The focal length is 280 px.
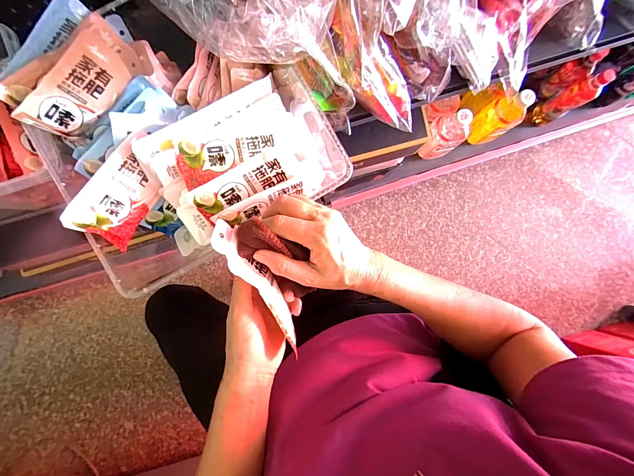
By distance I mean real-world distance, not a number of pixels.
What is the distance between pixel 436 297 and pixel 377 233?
69.2cm

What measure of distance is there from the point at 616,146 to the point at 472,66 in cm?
106.5

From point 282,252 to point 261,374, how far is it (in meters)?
0.12

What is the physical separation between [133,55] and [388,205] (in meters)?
0.83

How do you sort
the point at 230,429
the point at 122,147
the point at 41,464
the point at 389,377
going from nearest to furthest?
the point at 230,429, the point at 389,377, the point at 122,147, the point at 41,464

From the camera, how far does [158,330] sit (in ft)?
1.81

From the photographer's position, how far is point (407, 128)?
0.46 m

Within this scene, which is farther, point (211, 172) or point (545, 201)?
point (545, 201)

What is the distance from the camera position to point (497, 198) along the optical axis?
3.327 feet

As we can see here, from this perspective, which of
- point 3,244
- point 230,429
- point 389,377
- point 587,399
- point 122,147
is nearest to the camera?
point 587,399

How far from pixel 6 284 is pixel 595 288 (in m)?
1.83

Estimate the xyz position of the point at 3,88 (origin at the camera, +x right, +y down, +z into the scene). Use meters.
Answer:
(-0.330, -0.158, 0.298)

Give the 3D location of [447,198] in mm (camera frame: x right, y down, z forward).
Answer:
(467, -140, 1012)

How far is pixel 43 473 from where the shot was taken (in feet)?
3.12

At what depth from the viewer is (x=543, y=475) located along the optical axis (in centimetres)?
16.3

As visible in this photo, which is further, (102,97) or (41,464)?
(41,464)

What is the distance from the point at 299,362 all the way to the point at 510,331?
0.784 feet

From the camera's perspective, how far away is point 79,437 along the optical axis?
94.2 cm

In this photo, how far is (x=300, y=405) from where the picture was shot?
0.968 ft

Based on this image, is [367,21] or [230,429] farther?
[367,21]

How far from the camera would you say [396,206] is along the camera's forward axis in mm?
1014

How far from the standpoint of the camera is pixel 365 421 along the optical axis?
254mm

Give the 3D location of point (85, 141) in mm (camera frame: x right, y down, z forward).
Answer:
(-294, -123, 360)
